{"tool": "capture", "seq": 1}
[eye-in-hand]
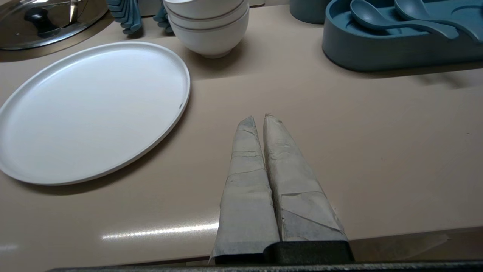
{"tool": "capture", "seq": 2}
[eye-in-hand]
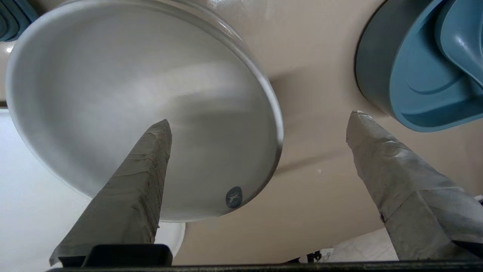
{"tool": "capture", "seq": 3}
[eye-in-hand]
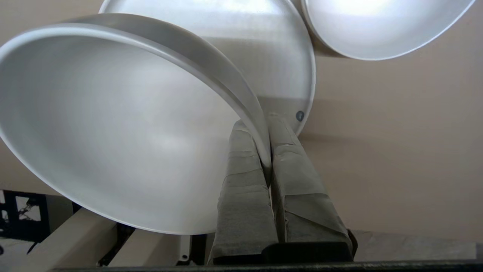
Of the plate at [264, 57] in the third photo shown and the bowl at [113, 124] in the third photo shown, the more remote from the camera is the plate.
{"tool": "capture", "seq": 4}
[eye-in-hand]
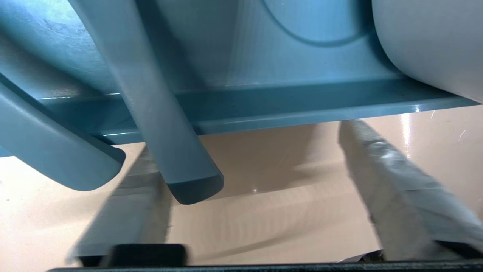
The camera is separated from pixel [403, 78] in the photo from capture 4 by 12.3 cm.
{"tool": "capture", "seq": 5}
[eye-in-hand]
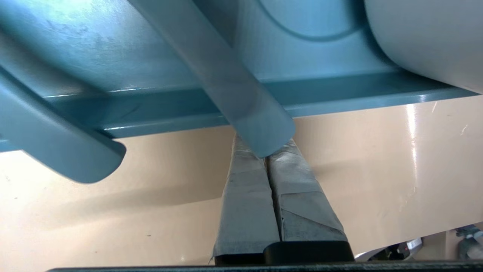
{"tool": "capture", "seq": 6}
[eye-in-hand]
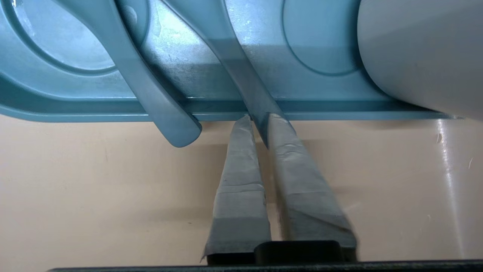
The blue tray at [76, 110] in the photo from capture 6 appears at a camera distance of 14.1 cm.
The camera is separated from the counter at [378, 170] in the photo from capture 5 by 19.7 cm.
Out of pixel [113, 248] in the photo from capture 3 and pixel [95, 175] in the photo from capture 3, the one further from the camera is pixel [113, 248] in the photo from capture 3.
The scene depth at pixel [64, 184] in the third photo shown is 14.0 cm.
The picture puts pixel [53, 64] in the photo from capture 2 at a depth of 10.7 cm.
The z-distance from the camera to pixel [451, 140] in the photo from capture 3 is 28.5 cm.
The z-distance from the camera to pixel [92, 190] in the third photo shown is 15.0 cm.
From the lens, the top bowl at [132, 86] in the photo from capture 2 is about 13.8 cm away.
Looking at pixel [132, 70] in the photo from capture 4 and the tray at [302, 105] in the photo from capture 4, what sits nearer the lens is pixel [132, 70] in the photo from capture 4.
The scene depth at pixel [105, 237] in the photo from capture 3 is 45.6 cm.
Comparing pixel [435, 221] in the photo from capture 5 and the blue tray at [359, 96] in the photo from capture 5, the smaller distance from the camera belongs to the blue tray at [359, 96] in the photo from capture 5.
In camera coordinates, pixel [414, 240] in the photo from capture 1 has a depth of 20.7 cm.
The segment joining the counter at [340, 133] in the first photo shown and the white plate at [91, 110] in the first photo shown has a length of 31.7 cm.
